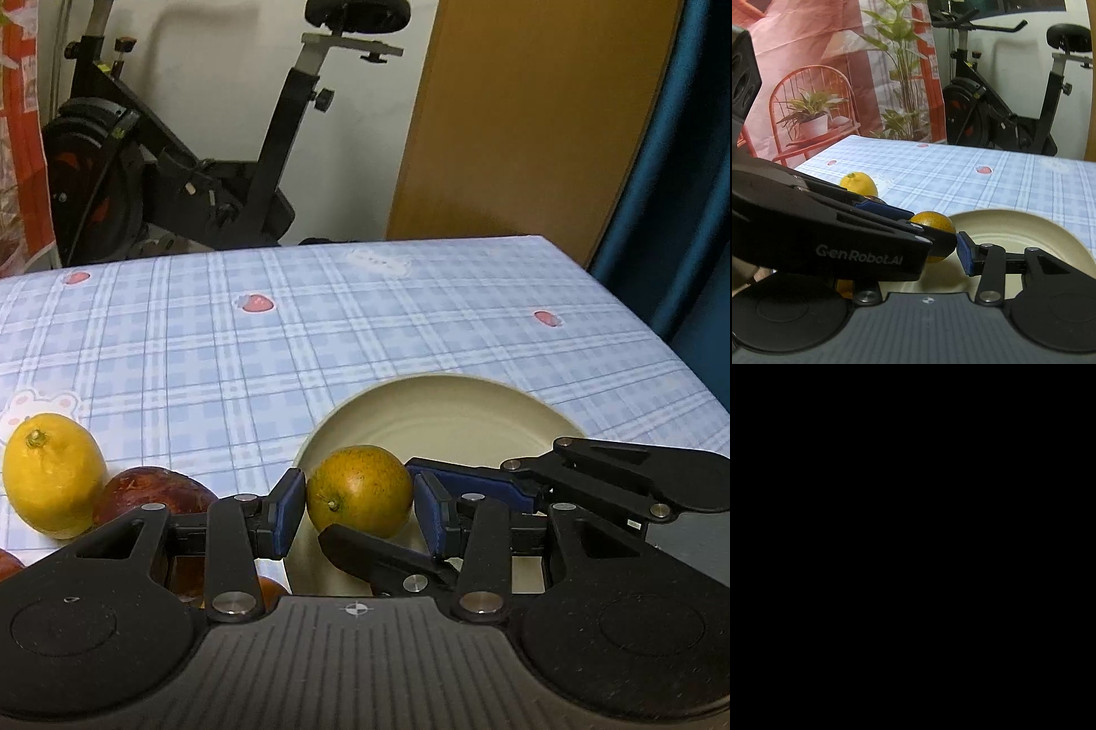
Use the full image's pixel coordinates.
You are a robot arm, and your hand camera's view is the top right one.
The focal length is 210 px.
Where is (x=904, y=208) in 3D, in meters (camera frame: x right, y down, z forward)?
(-0.013, 0.034, 0.273)

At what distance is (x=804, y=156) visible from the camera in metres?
0.856

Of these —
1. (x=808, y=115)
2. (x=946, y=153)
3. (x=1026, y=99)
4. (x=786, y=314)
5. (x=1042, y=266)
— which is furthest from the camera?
(x=1026, y=99)

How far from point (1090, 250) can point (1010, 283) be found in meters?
0.101

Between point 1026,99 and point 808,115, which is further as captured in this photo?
point 1026,99

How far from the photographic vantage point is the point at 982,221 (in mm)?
203

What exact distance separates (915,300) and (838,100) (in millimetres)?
946

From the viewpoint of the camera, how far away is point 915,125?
1.096 metres

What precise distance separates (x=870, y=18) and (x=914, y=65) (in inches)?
13.43

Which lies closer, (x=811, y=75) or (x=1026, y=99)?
(x=811, y=75)

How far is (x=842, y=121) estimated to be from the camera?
2.924ft

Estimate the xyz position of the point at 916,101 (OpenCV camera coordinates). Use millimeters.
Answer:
(9, -421, 1041)

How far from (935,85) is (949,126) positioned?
292 mm

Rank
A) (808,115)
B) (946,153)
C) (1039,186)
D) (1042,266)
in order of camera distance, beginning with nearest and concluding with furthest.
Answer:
(1042,266)
(1039,186)
(946,153)
(808,115)

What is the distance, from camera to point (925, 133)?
45.25 inches

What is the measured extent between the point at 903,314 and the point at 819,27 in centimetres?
100.5

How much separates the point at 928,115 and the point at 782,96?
2.475 ft

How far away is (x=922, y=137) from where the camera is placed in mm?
1149

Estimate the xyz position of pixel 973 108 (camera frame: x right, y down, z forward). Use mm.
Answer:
(318, -396, 1053)

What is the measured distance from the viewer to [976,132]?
1.132 m

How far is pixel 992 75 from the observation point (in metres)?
1.125

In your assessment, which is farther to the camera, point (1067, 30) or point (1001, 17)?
point (1001, 17)

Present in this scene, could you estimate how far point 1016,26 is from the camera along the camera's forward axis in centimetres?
77.0
